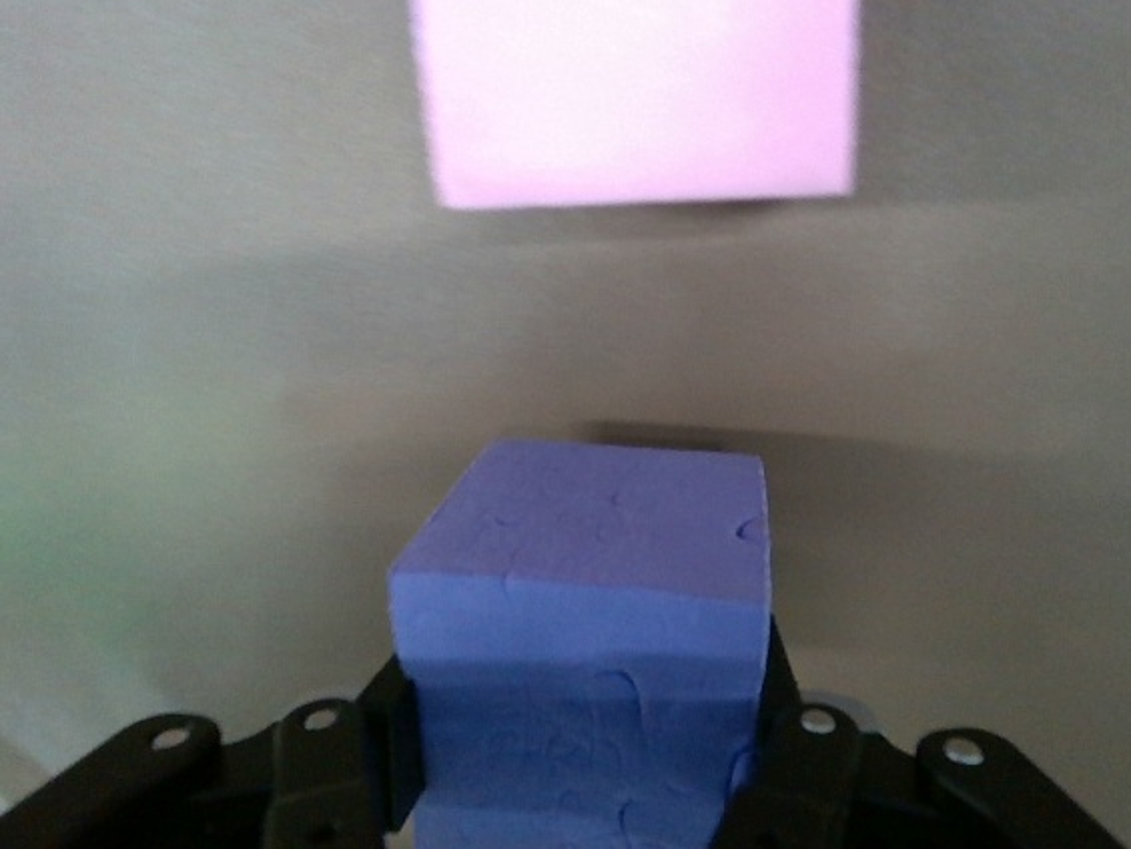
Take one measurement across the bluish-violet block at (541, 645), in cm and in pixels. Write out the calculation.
Actual size ~ 5.7 cm
Edge pixels: (396, 645), (767, 645)
Apparent size = 767 - 396 = 371 px
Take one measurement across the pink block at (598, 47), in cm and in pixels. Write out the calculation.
Actual size ~ 6.2 cm
Edge pixels: (416, 47), (855, 47)
Apparent size = 855 - 416 = 439 px
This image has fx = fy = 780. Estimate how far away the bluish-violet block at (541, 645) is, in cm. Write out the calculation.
Depth = focal length * actual size / apparent size = 780 * 5.7 / 371 = 12.0 cm
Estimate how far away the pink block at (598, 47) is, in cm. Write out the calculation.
Depth = focal length * actual size / apparent size = 780 * 6.2 / 439 = 11.0 cm
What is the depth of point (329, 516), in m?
0.228
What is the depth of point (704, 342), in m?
0.186
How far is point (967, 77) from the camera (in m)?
0.154
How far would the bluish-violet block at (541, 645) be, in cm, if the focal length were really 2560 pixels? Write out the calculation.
Depth = focal length * actual size / apparent size = 2560 * 5.7 / 371 = 39.3 cm
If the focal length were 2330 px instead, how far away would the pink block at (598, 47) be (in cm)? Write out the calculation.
Depth = focal length * actual size / apparent size = 2330 * 6.2 / 439 = 32.9 cm
